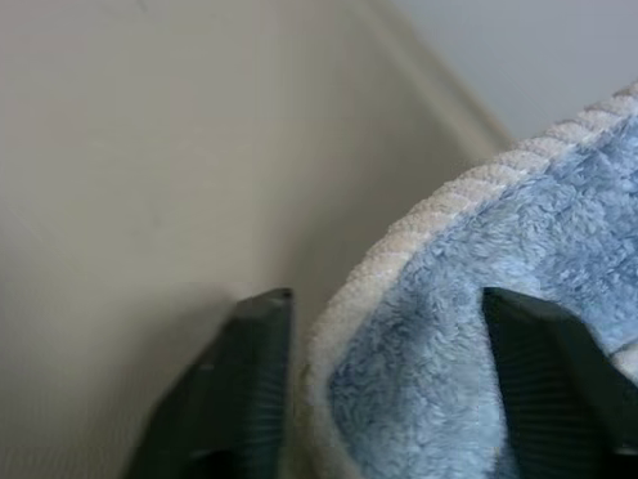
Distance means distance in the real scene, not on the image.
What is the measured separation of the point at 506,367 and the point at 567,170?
0.049 metres

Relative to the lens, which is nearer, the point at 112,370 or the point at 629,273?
the point at 112,370

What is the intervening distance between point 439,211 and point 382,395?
40mm

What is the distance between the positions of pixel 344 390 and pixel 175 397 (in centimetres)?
3.8

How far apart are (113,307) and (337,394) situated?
0.153ft

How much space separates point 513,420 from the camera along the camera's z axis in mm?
84

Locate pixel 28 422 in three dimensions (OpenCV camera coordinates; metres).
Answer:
(-0.045, 0.029, 0.078)

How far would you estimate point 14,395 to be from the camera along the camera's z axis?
7.9cm

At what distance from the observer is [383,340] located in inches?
4.02

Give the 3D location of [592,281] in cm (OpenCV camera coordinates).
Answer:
(7.1, 1.1, 12.7)

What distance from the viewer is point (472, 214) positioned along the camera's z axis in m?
0.106

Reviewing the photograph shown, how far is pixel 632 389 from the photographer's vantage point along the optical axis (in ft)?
0.221

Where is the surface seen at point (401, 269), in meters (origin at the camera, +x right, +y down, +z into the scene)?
(0.017, 0.006, 0.100)

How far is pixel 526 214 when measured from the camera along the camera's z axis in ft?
0.373

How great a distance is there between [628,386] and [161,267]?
0.292 ft

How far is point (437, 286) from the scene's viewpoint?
11.0cm

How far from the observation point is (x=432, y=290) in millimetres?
109

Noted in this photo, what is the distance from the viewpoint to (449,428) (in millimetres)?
108

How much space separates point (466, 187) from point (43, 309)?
86 mm

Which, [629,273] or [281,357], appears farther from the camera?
[629,273]
